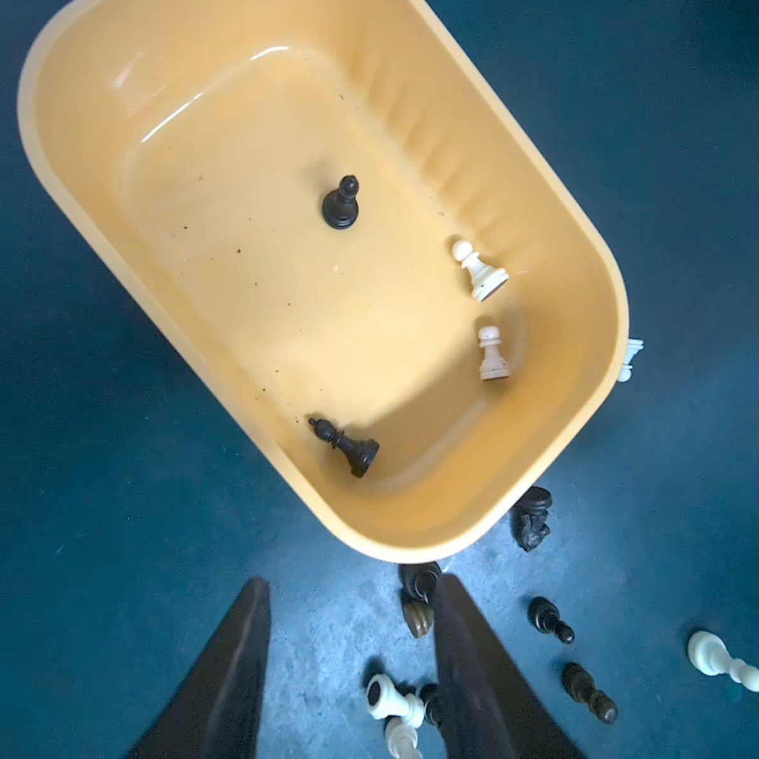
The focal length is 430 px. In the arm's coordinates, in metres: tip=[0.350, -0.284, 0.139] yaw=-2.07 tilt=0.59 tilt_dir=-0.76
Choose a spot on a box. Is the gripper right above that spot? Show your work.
Box: pixel (248, 276)
Going straight down, the gripper lands at: (322, 533)
Error right in the picture ~ -0.032 m
Error up in the picture ~ 0.105 m
Picture right, in the arm's axes = (cos(yaw), sin(yaw)) = (cos(-2.07), sin(-2.07)) = (-0.479, -0.878)
Picture up, in the arm's axes = (-sin(yaw), cos(yaw)) = (0.878, -0.479)
Move = error right * picture right + error up * picture up = -0.032 * (-0.479, -0.878) + 0.105 * (0.878, -0.479) = (0.108, -0.022) m
New position = tip + move = (0.350, -0.284) + (0.108, -0.022) = (0.458, -0.306) m
Distance to move = sqrt(0.108**2 + (-0.022)**2) = 0.110 m
Lined up (within 0.02 m)? 0.110 >= 0.02, so no
